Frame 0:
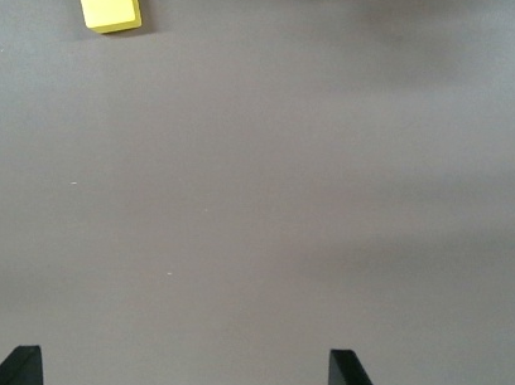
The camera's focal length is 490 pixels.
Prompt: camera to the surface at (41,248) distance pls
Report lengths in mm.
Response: 560 mm

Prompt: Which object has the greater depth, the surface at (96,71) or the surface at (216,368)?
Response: the surface at (216,368)

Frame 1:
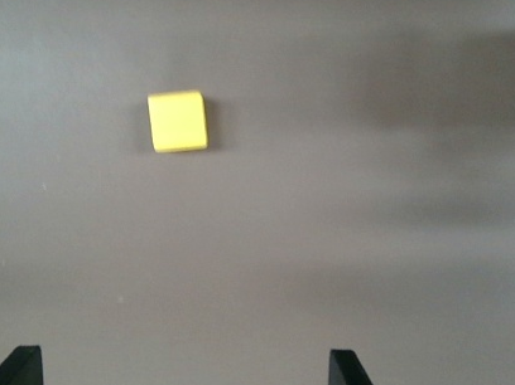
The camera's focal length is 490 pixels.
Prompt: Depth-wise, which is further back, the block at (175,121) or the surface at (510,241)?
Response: the surface at (510,241)

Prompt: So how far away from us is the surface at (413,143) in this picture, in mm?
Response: 509 mm

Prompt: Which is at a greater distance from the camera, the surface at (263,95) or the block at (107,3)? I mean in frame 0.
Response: the surface at (263,95)

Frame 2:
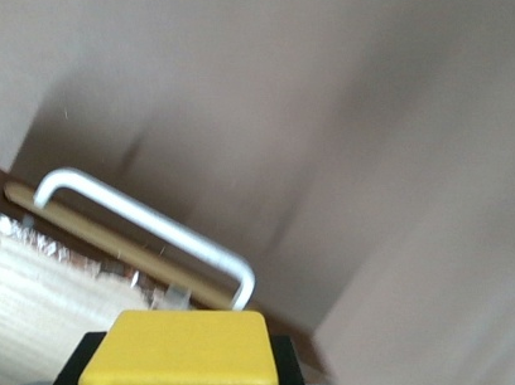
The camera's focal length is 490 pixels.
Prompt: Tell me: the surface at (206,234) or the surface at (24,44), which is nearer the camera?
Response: the surface at (24,44)

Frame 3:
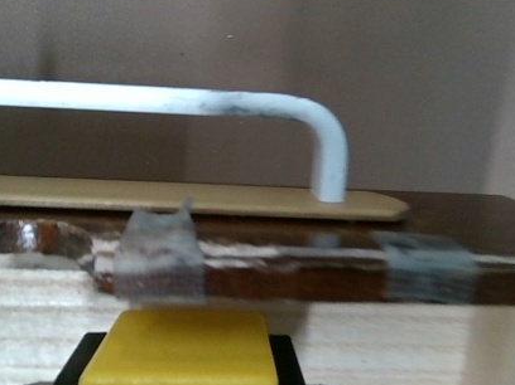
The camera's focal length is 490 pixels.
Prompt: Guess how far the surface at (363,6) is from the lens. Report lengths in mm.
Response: 271 mm

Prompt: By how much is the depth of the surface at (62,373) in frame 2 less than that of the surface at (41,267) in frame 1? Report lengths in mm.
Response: 382 mm

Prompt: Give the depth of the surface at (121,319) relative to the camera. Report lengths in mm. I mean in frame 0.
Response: 584 mm

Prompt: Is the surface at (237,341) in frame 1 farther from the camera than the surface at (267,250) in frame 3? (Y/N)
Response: Y

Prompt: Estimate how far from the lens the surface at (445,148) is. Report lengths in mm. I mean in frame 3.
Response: 300 mm

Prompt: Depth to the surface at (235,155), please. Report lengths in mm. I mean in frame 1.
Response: 504 mm

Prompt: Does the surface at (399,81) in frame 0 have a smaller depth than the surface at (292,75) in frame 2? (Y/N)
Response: N

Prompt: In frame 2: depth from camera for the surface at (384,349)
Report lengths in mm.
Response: 566 mm

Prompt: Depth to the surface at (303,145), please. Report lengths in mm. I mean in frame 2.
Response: 487 mm

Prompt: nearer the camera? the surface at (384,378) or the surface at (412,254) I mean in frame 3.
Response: the surface at (412,254)

